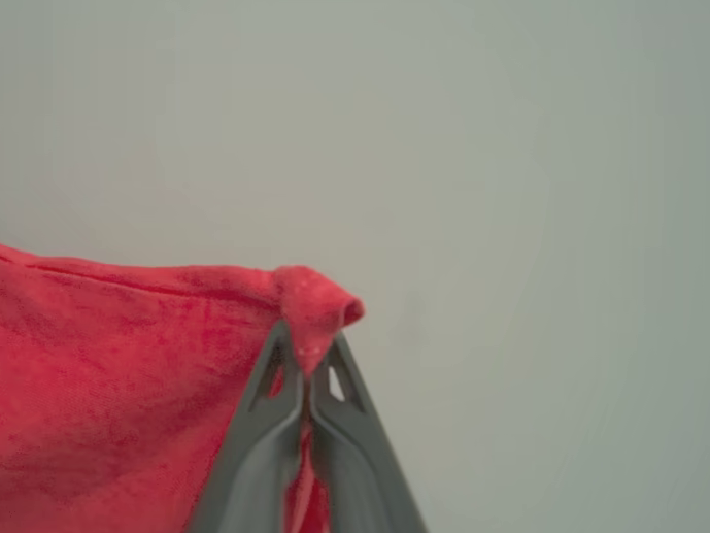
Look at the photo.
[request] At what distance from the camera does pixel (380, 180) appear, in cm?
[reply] Maybe 31 centimetres.
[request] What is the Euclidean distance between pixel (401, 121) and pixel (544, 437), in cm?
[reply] Somewhere around 21 centimetres.
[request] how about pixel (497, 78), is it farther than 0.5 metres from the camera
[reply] no
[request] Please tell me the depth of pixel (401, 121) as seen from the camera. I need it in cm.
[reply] I'd say 31 centimetres.
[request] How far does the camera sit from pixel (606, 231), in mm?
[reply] I'd say 311 millimetres.
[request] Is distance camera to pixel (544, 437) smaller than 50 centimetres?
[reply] yes
